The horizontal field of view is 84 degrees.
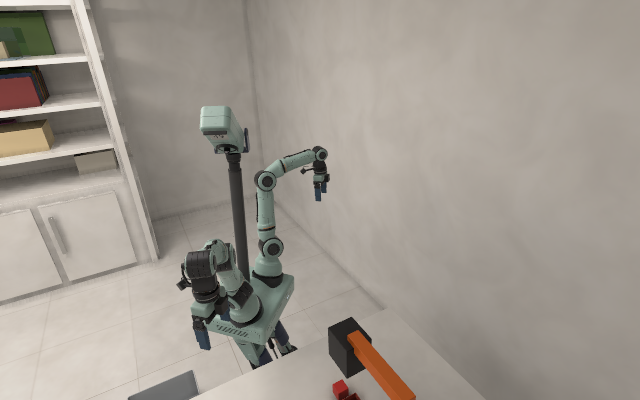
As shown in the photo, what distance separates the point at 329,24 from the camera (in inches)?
98.95

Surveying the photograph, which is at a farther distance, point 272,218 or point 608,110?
point 272,218

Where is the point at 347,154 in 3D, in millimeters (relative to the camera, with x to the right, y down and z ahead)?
(210, -347, 2728)

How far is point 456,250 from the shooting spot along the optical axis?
6.430ft

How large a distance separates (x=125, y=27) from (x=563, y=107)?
12.033 ft

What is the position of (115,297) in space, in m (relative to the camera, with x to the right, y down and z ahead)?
(-1.738, 0.829, 3.042)

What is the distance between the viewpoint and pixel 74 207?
2.966m

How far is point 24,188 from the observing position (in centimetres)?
299.6

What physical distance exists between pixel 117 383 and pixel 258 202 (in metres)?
1.663

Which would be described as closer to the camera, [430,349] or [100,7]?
[430,349]

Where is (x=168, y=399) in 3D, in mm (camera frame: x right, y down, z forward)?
(-895, 1179, 2114)

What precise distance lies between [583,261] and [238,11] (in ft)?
12.463

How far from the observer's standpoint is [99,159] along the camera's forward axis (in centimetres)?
325.4

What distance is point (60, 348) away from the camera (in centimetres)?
257.2

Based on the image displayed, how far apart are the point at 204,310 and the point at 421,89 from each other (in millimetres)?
1562

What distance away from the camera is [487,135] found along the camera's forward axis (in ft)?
5.294

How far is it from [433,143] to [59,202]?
291.0 centimetres

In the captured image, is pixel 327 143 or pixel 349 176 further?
pixel 327 143

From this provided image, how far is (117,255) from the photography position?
129.29 inches

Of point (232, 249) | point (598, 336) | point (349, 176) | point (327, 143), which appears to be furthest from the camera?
point (327, 143)

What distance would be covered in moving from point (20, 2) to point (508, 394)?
381.7cm

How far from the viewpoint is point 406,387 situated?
99.7cm

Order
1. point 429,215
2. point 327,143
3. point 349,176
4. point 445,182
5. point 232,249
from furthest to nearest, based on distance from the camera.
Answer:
point 327,143, point 349,176, point 429,215, point 445,182, point 232,249
